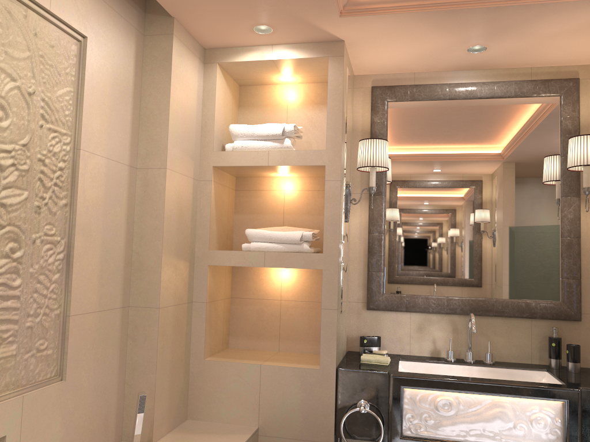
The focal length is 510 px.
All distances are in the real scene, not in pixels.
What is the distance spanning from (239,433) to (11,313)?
1243 millimetres

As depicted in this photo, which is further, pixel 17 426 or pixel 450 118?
pixel 450 118

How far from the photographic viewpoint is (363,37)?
2555 mm

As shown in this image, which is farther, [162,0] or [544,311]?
[544,311]

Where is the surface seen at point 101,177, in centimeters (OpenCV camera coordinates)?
(-80, -18, 211)

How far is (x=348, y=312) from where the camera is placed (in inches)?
118

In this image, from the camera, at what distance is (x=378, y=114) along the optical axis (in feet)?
9.84

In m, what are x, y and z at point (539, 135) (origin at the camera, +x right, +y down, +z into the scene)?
(1.35, -0.47, 2.82)

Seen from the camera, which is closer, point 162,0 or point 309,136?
point 162,0

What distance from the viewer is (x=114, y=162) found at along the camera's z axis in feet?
7.24

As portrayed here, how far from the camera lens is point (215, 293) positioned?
278 cm

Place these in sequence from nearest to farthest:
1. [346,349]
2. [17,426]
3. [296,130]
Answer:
[17,426]
[296,130]
[346,349]

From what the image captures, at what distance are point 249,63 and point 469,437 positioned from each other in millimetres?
2141

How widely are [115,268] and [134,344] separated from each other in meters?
0.37

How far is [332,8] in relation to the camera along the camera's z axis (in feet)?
7.48

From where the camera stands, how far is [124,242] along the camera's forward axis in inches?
90.4

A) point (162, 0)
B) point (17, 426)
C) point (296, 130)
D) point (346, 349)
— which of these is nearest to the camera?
point (17, 426)

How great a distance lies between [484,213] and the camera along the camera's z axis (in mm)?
2848

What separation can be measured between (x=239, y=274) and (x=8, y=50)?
1.73 m

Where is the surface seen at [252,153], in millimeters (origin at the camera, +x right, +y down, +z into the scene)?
(-224, -353, 2664)

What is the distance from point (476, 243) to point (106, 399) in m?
2.03

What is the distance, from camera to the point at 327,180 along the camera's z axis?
8.42ft

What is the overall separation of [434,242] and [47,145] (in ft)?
6.64
